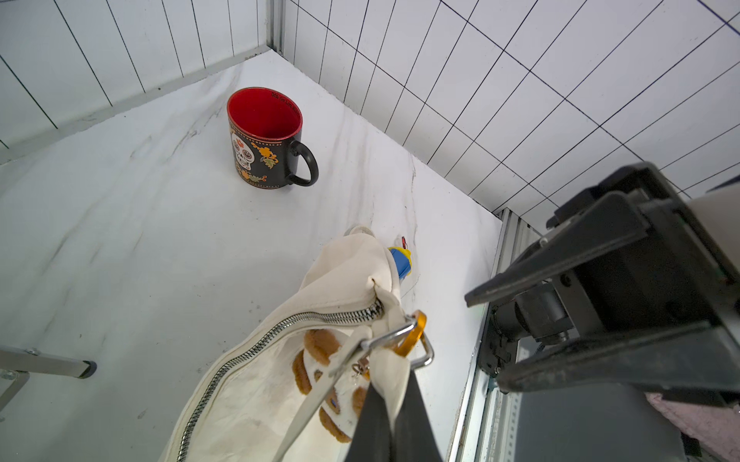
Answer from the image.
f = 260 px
I need to know which is nearer the camera, the surface at (534, 275) or the surface at (257, 310). Tell me briefly.
That's the surface at (534, 275).

I want to know how far the surface at (450, 301) is from the surface at (142, 337). No need to be exact. Tell me briefly.
44 cm

Need depth of the surface at (142, 337) from the camera. No need to be exact. Tell me briefly.
Somewhere near 30 cm.

